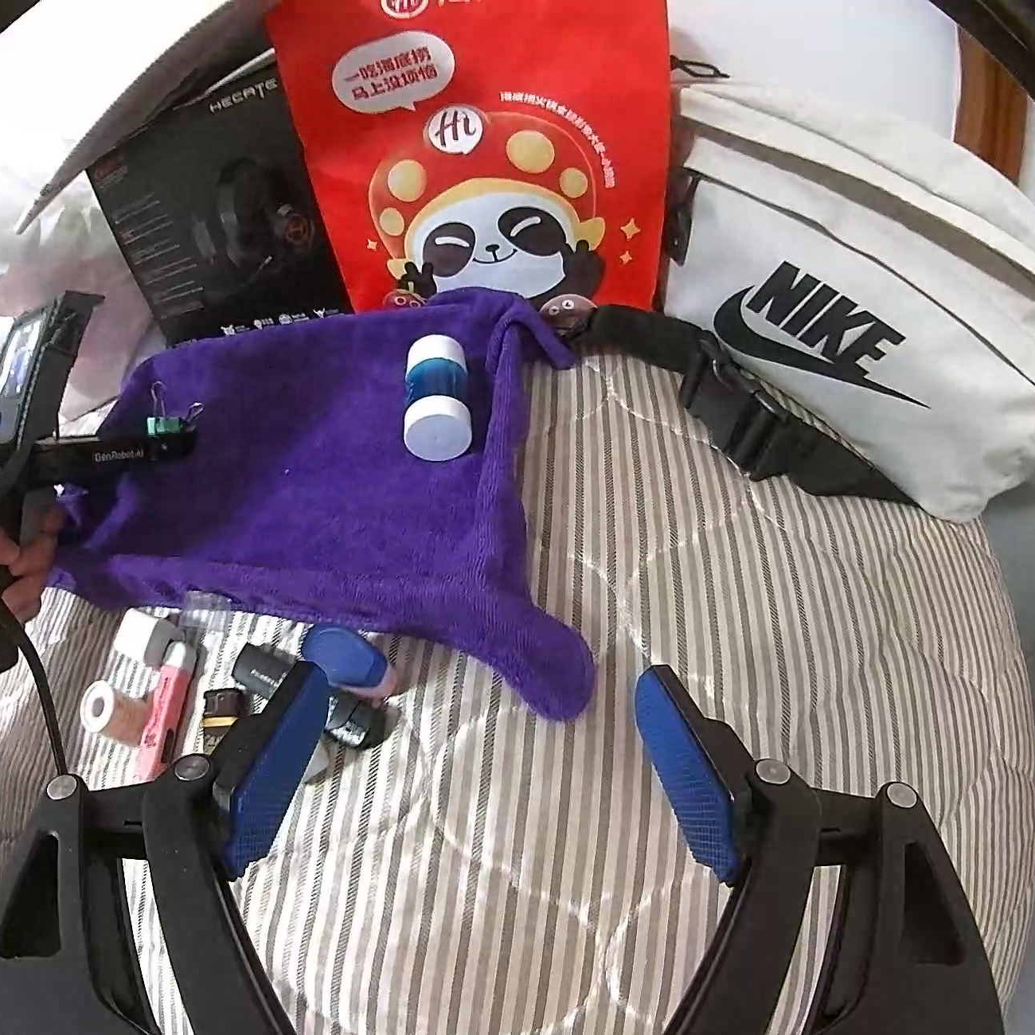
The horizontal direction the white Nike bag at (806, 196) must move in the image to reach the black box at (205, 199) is left.
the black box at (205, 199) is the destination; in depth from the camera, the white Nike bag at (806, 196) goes farther
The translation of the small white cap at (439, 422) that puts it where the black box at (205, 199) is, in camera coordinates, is 190 millimeters to the left, 201 millimeters up and 18 millimeters forward.
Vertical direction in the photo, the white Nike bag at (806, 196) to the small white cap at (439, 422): down.
